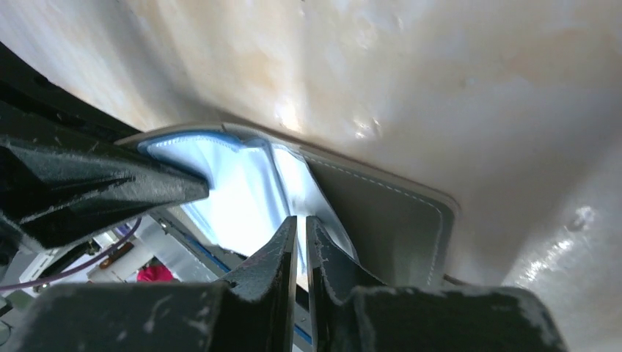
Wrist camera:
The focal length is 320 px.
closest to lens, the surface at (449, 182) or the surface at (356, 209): surface at (449, 182)
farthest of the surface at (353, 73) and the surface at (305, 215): surface at (305, 215)
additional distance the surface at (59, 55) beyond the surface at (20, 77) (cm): 15.3
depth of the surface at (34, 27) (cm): 27.8
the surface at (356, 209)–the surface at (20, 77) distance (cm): 14.9
